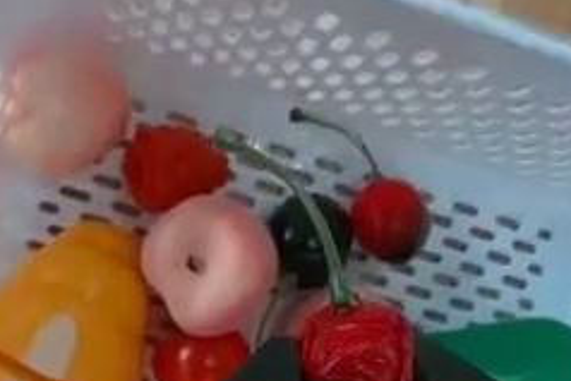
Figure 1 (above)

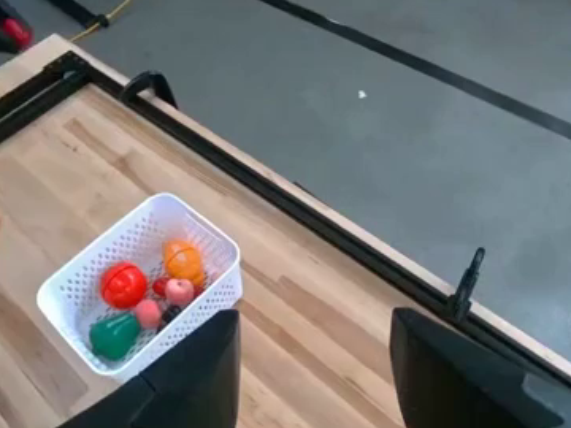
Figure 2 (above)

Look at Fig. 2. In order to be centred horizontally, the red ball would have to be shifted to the right.
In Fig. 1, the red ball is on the right.
